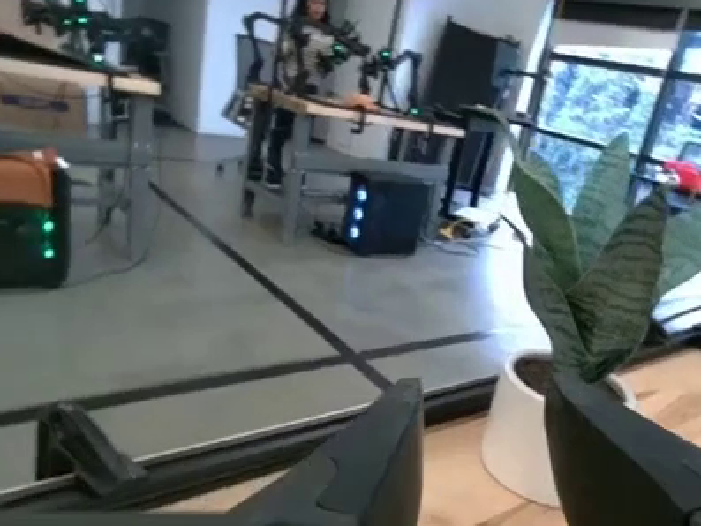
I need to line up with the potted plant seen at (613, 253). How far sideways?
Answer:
right: 9 cm
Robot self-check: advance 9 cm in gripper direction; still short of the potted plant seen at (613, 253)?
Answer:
yes
